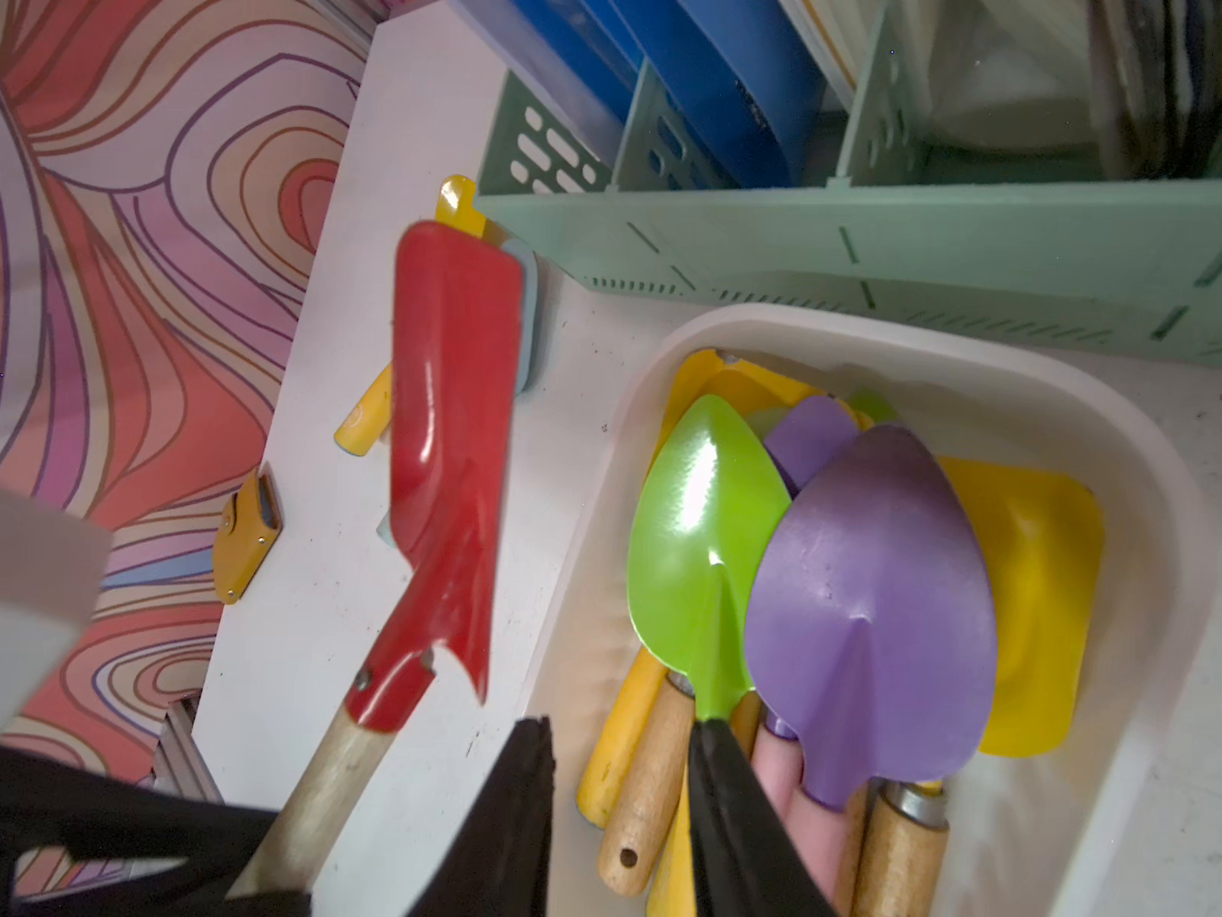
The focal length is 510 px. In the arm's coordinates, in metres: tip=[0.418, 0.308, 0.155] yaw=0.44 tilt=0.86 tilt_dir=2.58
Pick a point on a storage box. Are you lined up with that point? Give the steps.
Storage box: pixel (1158, 493)
Going straight down, the gripper lands at: (785, 676)
Gap right in the image ≈ 0.094 m
Gap up in the image ≈ 0.047 m
Image right, in the arm's axes = (cos(yaw), sin(yaw)) = (cos(0.44), sin(0.44)) = (0.905, 0.426)
Image up, in the arm's axes = (-sin(yaw), cos(yaw)) = (-0.426, 0.905)
Move = gap right * image right + gap up * image up = 0.094 * (0.905, 0.426) + 0.047 * (-0.426, 0.905) = (0.065, 0.083) m
New position = tip + move = (0.418, 0.308) + (0.065, 0.083) = (0.483, 0.391) m
Distance to move = sqrt(0.065^2 + 0.083^2) = 0.105 m
Lined up (within 0.02 m)? 0.105 >= 0.02, so no
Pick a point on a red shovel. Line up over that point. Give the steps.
Red shovel: pixel (453, 445)
Going straight down, the gripper lands at: (785, 676)
Gap right in the image ≈ -0.043 m
Gap up in the image ≈ 0.058 m
Image right, in the arm's axes = (cos(yaw), sin(yaw)) = (cos(0.44), sin(0.44)) = (0.905, 0.426)
Image up, in the arm's axes = (-sin(yaw), cos(yaw)) = (-0.426, 0.905)
Move = gap right * image right + gap up * image up = -0.043 * (0.905, 0.426) + 0.058 * (-0.426, 0.905) = (-0.064, 0.034) m
New position = tip + move = (0.418, 0.308) + (-0.064, 0.034) = (0.354, 0.342) m
Distance to move = sqrt((-0.064)^2 + 0.034^2) = 0.072 m
Lined up already (within 0.02 m)? 0.072 >= 0.02, so no
